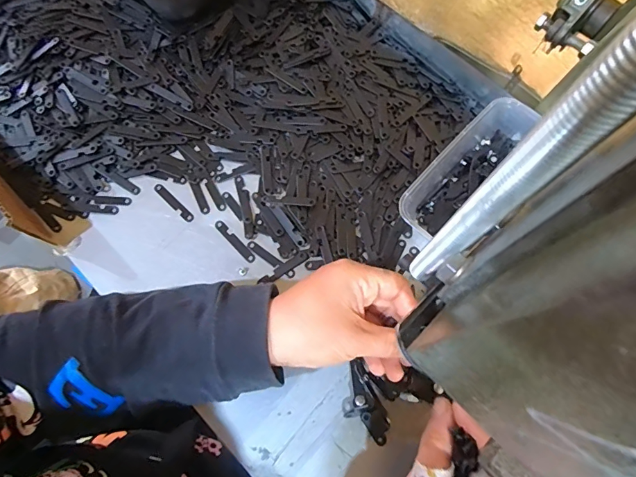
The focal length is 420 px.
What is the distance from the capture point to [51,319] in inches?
11.32

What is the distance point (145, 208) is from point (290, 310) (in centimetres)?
20.7

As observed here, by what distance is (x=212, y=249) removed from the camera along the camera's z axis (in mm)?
385

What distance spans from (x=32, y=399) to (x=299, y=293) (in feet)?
0.618

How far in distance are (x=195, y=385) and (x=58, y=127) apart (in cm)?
30.5

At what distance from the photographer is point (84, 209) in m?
0.397

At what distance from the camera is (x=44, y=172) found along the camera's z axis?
0.403 meters

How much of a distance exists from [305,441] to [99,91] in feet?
1.281

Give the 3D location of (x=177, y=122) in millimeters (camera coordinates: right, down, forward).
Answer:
(-143, -117, 420)

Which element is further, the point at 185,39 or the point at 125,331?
the point at 185,39

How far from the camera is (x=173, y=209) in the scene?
397 mm

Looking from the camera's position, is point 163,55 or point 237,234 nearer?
point 237,234

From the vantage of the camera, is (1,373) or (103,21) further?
(103,21)

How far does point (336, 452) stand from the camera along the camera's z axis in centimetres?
33.2

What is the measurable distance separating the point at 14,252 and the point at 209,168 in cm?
124.2

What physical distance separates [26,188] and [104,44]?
17.1 centimetres

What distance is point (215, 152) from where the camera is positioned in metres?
0.416

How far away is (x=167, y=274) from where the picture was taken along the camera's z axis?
0.380m

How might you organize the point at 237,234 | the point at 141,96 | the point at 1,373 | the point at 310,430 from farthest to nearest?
1. the point at 141,96
2. the point at 237,234
3. the point at 310,430
4. the point at 1,373

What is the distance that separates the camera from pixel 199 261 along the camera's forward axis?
1.254ft

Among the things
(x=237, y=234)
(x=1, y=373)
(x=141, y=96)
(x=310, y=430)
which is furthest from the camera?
(x=141, y=96)

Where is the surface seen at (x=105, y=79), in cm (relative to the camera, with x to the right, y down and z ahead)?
(-22.0, -16.5, 43.1)

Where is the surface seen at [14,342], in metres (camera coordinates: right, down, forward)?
(-0.203, 0.069, 0.278)
